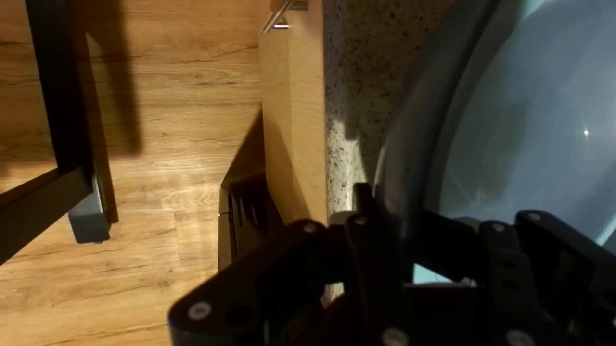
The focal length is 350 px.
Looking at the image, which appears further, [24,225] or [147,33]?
[147,33]

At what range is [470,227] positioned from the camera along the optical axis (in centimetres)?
12.5

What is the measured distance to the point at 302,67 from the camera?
1.459 ft

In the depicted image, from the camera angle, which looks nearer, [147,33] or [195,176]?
[147,33]

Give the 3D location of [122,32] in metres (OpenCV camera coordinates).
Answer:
(-0.488, -0.369, 0.923)

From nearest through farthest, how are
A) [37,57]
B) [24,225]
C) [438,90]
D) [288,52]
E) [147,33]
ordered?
[438,90] < [288,52] < [24,225] < [37,57] < [147,33]

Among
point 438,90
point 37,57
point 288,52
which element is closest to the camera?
point 438,90

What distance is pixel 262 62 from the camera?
90.9 centimetres

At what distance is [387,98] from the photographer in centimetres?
22.4

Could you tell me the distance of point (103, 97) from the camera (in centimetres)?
94.5

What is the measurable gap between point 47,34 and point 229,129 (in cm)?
47.0

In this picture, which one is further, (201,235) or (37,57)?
(201,235)

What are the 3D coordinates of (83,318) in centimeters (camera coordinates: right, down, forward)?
(-68.5, 43.9, 107.1)

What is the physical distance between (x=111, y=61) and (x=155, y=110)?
160 mm

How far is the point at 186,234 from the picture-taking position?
1.077m

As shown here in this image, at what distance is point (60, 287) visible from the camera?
3.391ft

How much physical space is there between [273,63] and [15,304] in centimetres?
103.1

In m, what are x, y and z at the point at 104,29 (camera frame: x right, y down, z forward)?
(-0.530, -0.373, 0.912)

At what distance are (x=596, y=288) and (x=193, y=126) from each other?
1021 millimetres

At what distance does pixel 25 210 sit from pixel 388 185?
0.750 metres

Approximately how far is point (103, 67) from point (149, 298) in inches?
27.29

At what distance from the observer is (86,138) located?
2.903 feet

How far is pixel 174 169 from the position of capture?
3.373 ft
